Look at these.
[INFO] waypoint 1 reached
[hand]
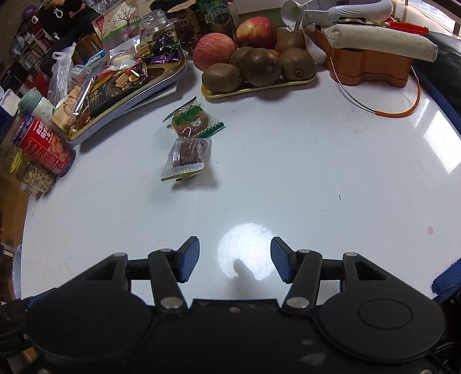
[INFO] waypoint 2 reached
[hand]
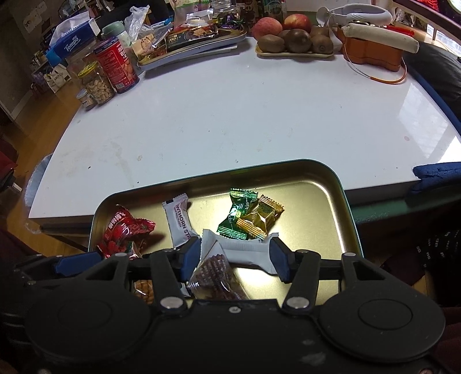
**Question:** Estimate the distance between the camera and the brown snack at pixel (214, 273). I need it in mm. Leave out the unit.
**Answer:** 169

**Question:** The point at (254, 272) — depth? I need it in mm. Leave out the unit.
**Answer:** 207

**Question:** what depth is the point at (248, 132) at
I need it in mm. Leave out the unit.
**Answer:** 319

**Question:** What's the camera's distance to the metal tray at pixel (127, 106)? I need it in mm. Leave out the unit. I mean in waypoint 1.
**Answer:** 343

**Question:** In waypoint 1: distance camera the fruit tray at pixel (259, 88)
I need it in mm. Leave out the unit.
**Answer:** 299

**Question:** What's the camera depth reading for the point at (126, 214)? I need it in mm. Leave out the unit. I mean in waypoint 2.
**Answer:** 237

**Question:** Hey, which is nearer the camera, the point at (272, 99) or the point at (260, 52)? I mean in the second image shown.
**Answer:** point at (272, 99)

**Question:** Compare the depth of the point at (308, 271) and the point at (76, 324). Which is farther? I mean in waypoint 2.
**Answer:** point at (308, 271)

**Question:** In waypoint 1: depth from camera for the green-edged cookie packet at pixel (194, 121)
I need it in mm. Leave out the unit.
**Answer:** 290

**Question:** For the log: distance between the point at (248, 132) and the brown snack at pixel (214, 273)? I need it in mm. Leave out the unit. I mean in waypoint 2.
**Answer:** 219

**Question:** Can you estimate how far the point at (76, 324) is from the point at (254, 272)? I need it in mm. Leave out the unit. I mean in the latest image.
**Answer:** 187

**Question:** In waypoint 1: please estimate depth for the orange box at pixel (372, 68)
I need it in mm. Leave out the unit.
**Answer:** 250

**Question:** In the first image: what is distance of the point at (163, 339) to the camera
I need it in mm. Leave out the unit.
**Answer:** 41

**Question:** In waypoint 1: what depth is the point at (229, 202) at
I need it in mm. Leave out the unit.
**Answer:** 248

